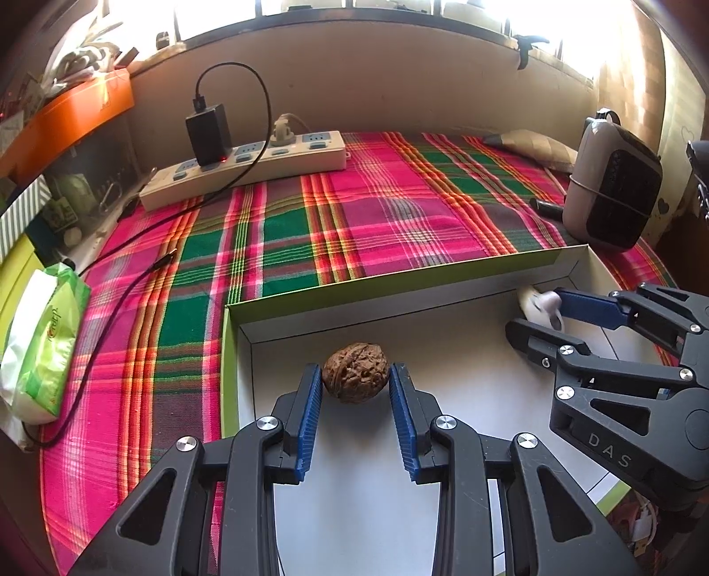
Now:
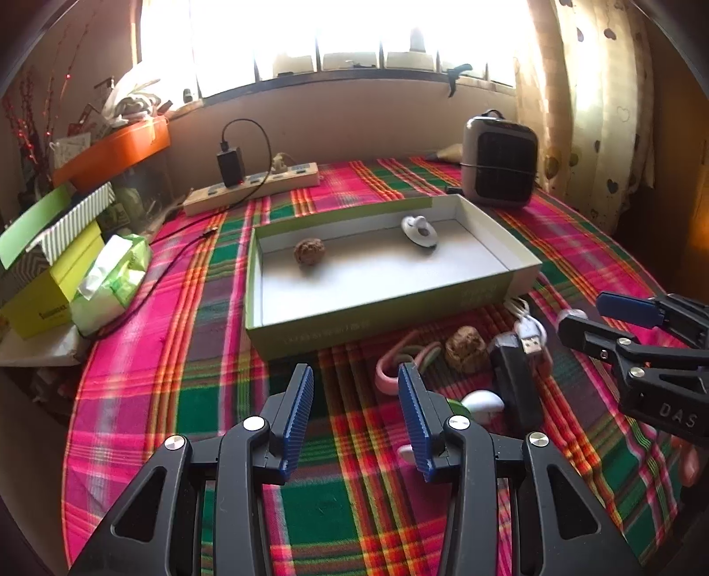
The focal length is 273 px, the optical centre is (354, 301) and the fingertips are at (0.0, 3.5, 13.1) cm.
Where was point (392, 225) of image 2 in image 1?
[492, 292]
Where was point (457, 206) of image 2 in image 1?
[580, 261]
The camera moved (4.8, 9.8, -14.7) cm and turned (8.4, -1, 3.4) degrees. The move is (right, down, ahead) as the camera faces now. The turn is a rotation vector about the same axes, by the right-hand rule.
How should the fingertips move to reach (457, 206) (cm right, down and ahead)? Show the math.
Same point in image 1: (580, 261)
Lens distortion: too large to triangulate
Depth ≈ 30.2 cm
Right of the camera ≈ 12.6 cm
Down from the camera ≈ -11.6 cm
Offset = (right, down, depth) − fingertips = (12.6, -11.6, 30.2) − (0.0, 3.5, 13.1) = (12.6, -15.1, 17.1) cm
Would the fingertips close on that exact spot? no
